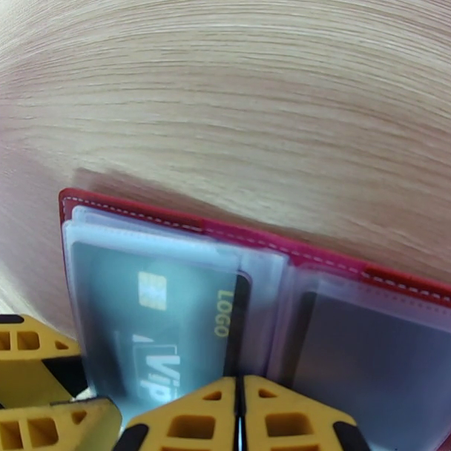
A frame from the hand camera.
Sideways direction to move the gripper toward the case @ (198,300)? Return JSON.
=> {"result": "left"}
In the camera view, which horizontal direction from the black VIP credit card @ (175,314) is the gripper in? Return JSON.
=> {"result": "right"}
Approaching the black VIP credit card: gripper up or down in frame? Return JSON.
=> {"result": "up"}
